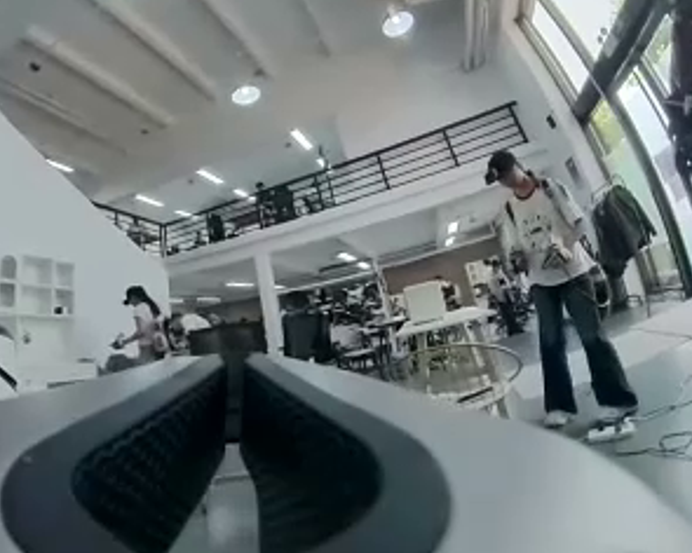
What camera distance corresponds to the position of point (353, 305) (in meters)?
5.71

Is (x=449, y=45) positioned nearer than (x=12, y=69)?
No

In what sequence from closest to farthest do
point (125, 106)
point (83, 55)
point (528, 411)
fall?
point (528, 411)
point (83, 55)
point (125, 106)

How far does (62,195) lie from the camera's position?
3126 millimetres

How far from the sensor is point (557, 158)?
4.99m

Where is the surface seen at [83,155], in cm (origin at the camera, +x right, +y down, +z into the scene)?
(-589.5, -254.8, 620.0)

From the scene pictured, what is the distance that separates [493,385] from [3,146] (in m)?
4.45

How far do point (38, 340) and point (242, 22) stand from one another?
5520mm

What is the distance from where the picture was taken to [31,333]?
8.455ft

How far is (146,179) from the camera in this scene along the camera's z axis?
6777mm

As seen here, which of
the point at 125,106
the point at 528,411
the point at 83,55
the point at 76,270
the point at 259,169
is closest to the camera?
the point at 528,411

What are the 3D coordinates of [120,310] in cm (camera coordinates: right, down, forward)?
(-275.5, 56.0, 392.0)

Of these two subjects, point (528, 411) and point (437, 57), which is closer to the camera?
point (528, 411)

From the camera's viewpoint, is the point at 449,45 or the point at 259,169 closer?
the point at 449,45

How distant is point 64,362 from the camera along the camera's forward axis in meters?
2.93

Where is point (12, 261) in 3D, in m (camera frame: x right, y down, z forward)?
(-3.051, 0.045, 2.401)

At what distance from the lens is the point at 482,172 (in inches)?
217.88

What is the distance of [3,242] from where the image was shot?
91.67 inches

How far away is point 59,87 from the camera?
4295 mm

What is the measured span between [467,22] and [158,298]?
6.32 metres

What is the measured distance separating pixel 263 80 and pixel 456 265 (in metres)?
5.54

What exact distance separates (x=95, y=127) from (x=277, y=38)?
4.41m

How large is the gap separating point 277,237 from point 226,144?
2354mm
